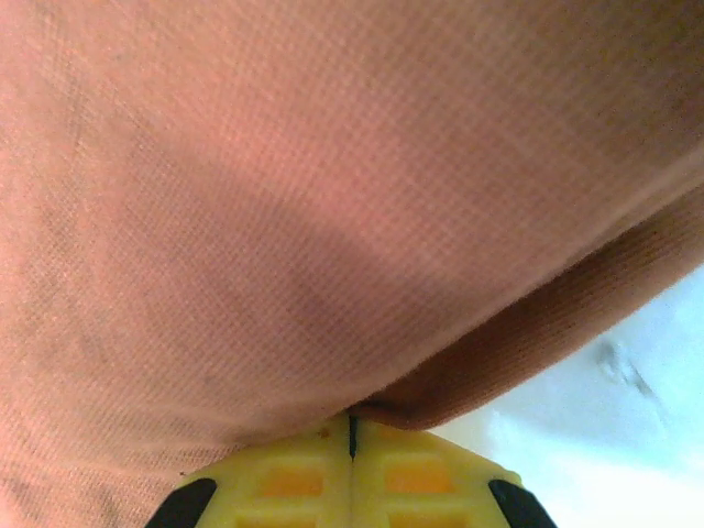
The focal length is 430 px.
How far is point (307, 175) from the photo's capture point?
0.063 m

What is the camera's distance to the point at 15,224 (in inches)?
3.30

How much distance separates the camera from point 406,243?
6.1cm

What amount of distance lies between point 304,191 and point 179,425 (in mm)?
52

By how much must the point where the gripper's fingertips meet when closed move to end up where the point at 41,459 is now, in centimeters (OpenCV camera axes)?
(-7.0, 0.7, 0.2)

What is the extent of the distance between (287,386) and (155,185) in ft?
0.138

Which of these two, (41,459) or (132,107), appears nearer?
(132,107)

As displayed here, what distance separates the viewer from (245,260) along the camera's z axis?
7.3 cm

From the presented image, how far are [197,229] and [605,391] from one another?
0.267 feet

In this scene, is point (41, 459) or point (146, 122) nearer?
point (146, 122)

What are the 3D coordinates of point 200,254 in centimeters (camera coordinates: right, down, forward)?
(-2.6, -0.2, 7.5)

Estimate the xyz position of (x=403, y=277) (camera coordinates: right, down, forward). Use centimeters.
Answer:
(0.7, 0.1, 6.3)

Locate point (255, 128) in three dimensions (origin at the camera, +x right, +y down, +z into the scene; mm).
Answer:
(-14, -21, 64)

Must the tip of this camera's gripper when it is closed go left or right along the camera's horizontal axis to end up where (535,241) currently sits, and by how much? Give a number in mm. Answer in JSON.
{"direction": "right", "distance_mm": 24}

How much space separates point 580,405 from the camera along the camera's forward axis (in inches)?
3.29

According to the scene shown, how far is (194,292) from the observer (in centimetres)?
7.6

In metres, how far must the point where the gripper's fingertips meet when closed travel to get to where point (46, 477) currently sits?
0.071

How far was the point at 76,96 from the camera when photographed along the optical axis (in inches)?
2.98

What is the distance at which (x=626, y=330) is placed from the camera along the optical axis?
0.079m

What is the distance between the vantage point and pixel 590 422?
0.084 metres

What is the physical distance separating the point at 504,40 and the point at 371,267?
0.111 feet

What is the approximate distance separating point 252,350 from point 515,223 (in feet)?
0.152
